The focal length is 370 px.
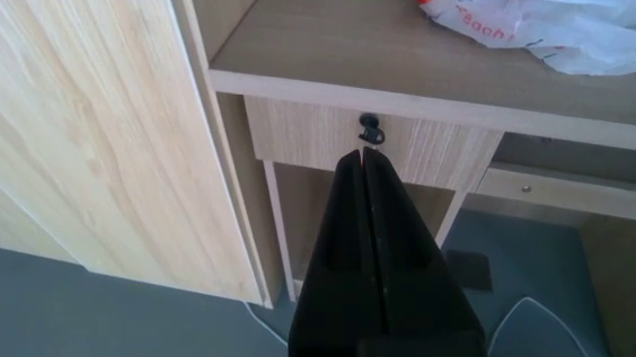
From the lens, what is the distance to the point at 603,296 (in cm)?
94.5

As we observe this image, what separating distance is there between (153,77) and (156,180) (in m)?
0.192

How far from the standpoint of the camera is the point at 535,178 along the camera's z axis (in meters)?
0.437

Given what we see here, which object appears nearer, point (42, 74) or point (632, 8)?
point (632, 8)

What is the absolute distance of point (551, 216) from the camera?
1.118m

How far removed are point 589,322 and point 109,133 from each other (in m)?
1.182

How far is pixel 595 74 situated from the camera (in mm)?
384

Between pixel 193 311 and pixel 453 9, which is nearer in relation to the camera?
pixel 453 9

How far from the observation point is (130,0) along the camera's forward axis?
33.7 cm

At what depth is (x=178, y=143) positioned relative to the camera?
47.2 centimetres

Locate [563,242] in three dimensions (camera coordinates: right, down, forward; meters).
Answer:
(0.745, 0.196, 1.100)

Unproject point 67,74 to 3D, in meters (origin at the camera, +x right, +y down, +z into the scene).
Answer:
(-0.281, -0.116, 0.414)

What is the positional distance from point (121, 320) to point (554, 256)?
125.8 centimetres

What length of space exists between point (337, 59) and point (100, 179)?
1.337 feet

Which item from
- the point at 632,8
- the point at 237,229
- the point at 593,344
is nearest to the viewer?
the point at 632,8

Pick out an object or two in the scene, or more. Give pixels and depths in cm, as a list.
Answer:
- small black drawer key (371, 132): 40.5 cm

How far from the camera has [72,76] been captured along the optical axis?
1.358 feet

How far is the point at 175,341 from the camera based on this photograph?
987mm
